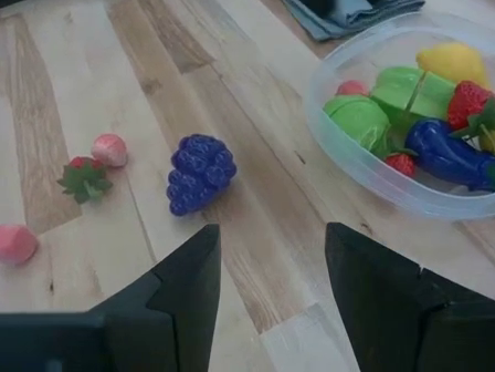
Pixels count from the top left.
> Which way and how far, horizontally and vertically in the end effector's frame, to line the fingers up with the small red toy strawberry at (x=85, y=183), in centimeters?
left: 13.4cm / down: 5.1cm
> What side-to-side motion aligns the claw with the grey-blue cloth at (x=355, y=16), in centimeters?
right: 10.9cm
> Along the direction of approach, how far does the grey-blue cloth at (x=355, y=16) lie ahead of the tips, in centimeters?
31.0cm
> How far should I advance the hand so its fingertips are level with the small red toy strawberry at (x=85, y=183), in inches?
6.6in
